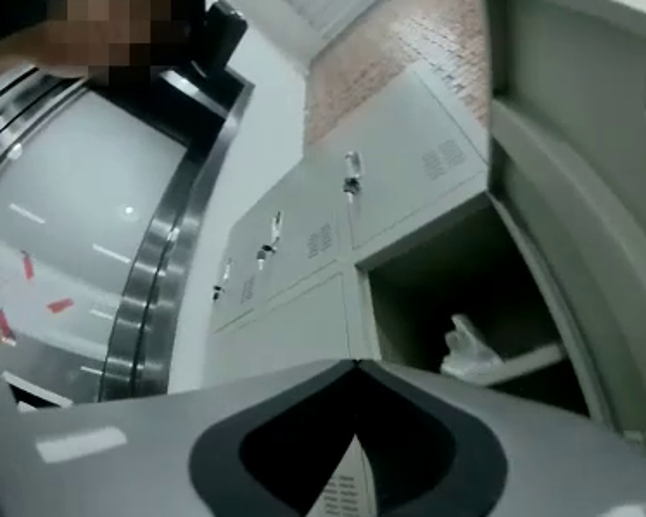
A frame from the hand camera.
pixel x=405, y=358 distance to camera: 0.39 m.
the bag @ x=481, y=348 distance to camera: 0.30 m.
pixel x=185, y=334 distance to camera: 0.78 m.
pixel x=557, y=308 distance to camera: 0.19 m.
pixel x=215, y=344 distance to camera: 0.74 m.
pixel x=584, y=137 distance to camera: 0.10 m.
